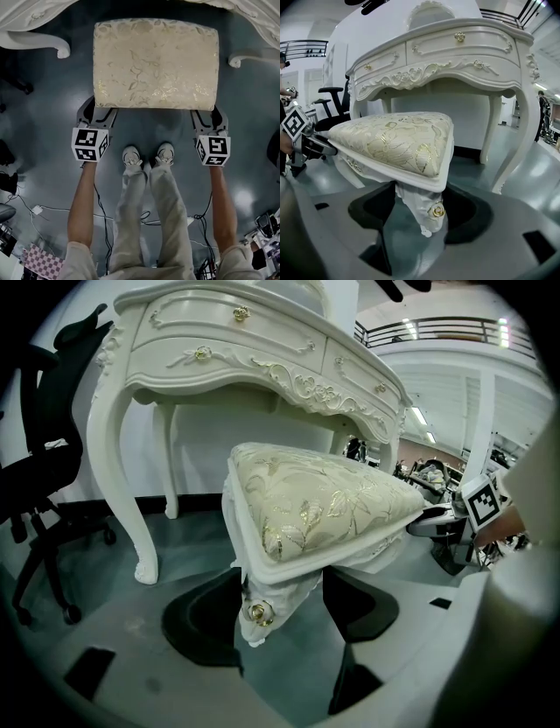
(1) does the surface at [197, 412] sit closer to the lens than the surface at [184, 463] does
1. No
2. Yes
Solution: 2
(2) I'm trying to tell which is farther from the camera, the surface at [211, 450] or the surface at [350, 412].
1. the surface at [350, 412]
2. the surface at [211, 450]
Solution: 2
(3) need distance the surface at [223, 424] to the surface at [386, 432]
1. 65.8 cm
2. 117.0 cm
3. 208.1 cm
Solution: 1
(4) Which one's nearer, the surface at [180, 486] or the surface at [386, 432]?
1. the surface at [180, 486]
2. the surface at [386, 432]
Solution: 2
